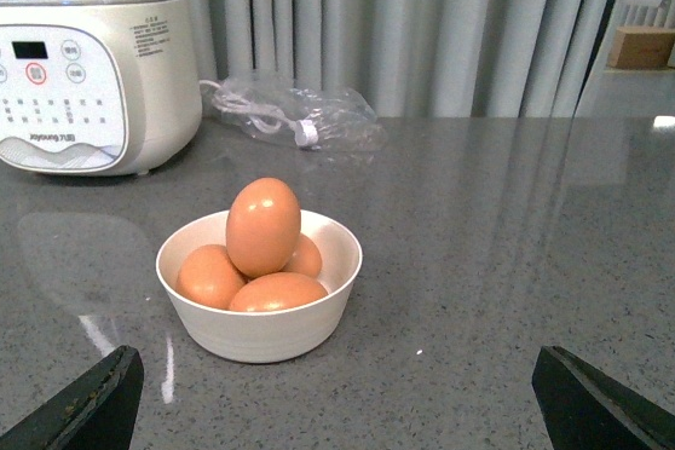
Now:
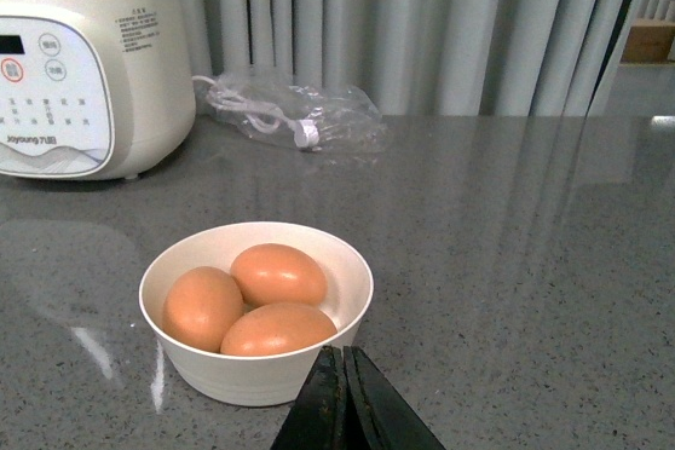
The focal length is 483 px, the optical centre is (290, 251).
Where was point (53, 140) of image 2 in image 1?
[72, 138]
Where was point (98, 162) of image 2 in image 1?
[113, 158]
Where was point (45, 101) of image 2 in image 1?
[65, 101]
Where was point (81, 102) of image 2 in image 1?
[98, 102]
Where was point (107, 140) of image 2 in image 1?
[121, 138]
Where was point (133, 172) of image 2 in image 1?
[145, 168]
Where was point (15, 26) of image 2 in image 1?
[39, 33]
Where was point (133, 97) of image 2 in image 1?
[146, 98]
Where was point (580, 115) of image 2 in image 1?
[567, 116]
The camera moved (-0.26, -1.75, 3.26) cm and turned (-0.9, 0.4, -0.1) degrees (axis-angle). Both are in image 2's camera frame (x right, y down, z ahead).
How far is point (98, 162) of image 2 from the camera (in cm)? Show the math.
Same point in image 1: (113, 158)
Lens distortion: small
Corrected for the turn = (113, 158) rotated by (0.9, -0.4, 0.1) degrees = (109, 150)
Disparity in y = 150 - 162 = -12 px
Pixels from centre = 150 - 251 = -101 px
Depth = (focal length · move down - pixels from centre · move ahead) / disparity = (483 · (-1.75) - (-101) · 3.26) / (-12) = (-845.25 - (-329.26)) / (-12) = -515.99 / (-12) = 43.0 cm
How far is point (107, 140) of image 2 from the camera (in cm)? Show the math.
Same point in image 1: (121, 138)
Lens distortion: small
Corrected for the turn = (121, 138) rotated by (0.9, -0.4, 0.1) degrees = (117, 129)
Disparity in y = 129 - 140 = -11 px
Pixels from centre = 129 - 251 = -122 px
Depth = (focal length · move down - pixels from centre · move ahead) / disparity = (483 · (-1.75) - (-122) · 3.26) / (-11) = (-845.25 - (-397.72)) / (-11) = -447.53 / (-11) = 40.7 cm
